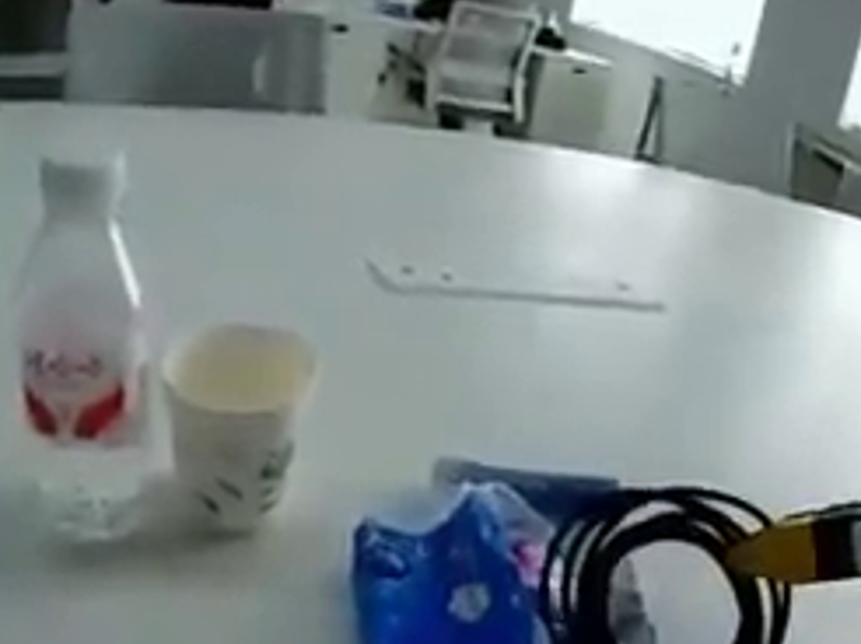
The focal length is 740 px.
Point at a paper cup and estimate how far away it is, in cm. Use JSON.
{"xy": [236, 383], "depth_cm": 33.3}
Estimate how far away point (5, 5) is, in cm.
220.3
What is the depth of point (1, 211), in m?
0.628
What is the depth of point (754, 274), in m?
0.801
